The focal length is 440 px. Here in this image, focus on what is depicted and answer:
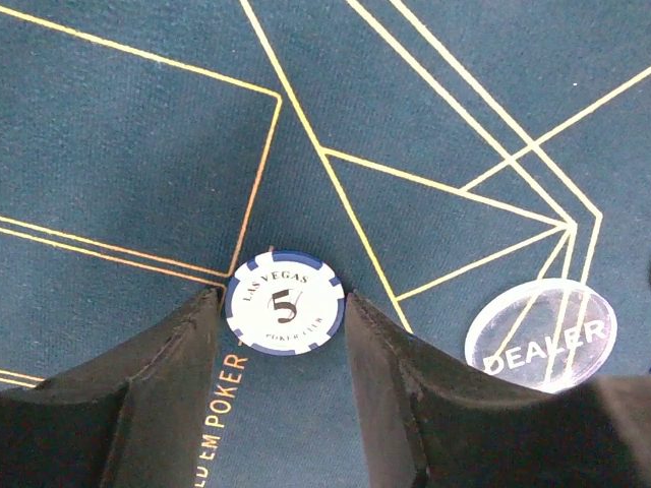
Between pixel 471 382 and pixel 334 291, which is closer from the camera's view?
pixel 471 382

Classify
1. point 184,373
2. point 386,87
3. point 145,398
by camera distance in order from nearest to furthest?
point 145,398, point 184,373, point 386,87

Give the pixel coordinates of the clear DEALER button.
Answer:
(539, 333)

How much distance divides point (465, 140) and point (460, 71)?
0.019 m

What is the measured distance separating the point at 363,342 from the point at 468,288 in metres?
0.056

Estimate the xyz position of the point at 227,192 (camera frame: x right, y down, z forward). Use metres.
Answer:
(-0.030, -0.015, 0.130)

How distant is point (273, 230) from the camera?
5.37 inches

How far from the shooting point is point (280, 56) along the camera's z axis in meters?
0.115

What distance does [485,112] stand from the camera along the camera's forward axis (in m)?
0.127

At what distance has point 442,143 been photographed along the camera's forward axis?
13.0 cm

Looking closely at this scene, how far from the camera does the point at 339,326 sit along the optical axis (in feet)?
0.505

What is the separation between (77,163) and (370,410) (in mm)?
105

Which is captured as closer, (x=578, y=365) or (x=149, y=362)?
(x=149, y=362)

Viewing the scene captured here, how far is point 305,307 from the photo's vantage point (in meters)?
0.142

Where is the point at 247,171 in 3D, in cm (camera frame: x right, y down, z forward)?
(-2.3, -2.1, 12.8)

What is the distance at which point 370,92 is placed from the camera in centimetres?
12.2

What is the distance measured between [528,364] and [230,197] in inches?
4.75

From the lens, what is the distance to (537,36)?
12.0cm
